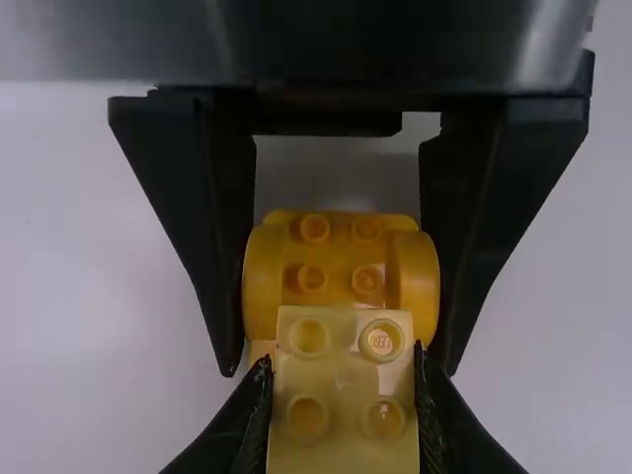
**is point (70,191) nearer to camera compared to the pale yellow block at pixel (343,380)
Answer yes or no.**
no

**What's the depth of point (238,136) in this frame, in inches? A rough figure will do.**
It's roughly 4 in from the lens.

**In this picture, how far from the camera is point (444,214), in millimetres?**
114 mm.

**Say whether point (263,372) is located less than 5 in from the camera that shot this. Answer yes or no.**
yes

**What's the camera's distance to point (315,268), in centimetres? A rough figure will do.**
11 cm from the camera.

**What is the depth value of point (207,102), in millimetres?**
About 82 mm.

